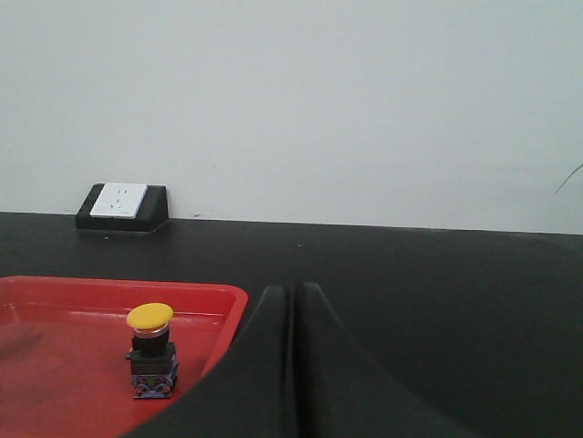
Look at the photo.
* **further back: the tray or the yellow cap:** tray
* **the tray at (x=66, y=335) distance from the yellow cap at (x=152, y=315) (centimetres):** 17
* **required jaw opening for the yellow cap (centimetres):** 4
